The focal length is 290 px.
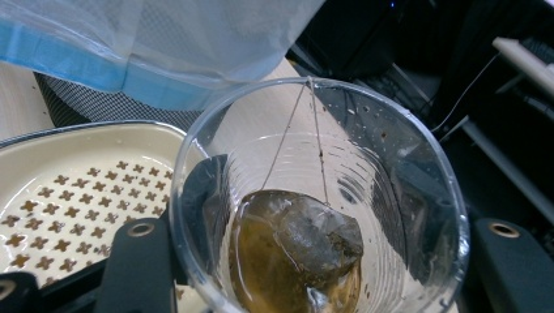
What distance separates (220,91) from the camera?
8.91 inches

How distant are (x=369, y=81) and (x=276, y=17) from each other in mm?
2111

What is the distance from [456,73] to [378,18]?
2.600ft

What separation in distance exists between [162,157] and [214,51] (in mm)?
91

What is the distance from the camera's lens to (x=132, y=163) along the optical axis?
0.21 m

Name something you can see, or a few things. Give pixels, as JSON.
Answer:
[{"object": "clear plastic cup", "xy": [320, 196]}, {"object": "wet tea bag", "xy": [301, 243]}]

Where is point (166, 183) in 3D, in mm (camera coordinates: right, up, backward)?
(-83, -20, -214)

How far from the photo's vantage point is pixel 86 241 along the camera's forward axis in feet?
0.56

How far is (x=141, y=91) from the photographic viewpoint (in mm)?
198

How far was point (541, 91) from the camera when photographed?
1179 millimetres

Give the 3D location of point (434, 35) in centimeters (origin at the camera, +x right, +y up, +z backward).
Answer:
(113.3, 86.5, -202.1)

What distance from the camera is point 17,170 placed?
0.17 metres

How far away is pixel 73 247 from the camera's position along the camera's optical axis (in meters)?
0.17

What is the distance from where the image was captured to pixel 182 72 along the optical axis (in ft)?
0.64

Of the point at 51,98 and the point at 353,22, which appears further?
the point at 353,22

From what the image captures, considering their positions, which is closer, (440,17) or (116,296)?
(116,296)

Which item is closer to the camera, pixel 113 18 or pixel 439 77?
pixel 113 18

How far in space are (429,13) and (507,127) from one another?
3.845 feet
